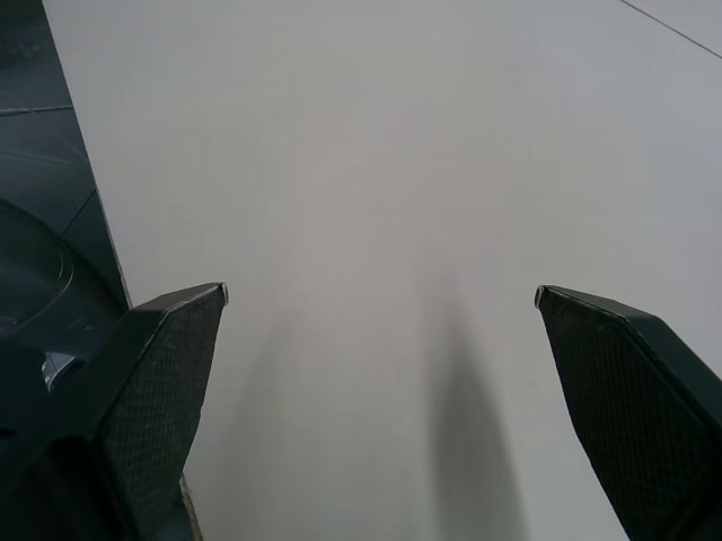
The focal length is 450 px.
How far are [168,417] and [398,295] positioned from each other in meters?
0.09

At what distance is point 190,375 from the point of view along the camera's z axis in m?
0.08

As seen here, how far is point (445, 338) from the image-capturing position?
136 mm

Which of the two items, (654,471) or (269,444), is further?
(269,444)

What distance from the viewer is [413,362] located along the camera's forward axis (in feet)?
0.43

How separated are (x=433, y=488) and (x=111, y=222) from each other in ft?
0.42

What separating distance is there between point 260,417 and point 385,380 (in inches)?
1.46

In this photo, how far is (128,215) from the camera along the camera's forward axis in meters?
0.15

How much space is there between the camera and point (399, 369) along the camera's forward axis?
0.13 meters

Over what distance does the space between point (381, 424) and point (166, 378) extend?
6.6 centimetres

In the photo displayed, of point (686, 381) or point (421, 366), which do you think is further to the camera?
point (421, 366)

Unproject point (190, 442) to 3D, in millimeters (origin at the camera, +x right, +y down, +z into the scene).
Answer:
(-29, 30, 76)

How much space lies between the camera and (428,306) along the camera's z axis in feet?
0.46

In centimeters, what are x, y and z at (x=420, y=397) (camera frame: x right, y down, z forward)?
(1.8, 3.7, 12.4)

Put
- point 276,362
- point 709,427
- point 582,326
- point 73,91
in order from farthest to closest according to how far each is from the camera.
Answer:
point 73,91
point 276,362
point 582,326
point 709,427

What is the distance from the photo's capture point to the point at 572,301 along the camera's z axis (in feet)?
0.28

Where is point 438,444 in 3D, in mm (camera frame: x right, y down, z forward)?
(22, 48, 118)

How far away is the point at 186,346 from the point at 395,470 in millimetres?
64

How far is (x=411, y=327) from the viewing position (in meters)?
0.14

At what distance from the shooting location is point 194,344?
82 millimetres

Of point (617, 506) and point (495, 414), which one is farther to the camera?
point (495, 414)

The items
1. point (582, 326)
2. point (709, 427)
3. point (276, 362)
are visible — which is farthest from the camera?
point (276, 362)

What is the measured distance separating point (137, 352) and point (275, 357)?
59 mm
